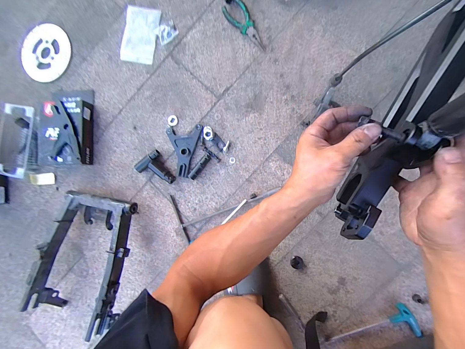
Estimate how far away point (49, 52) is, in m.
0.640
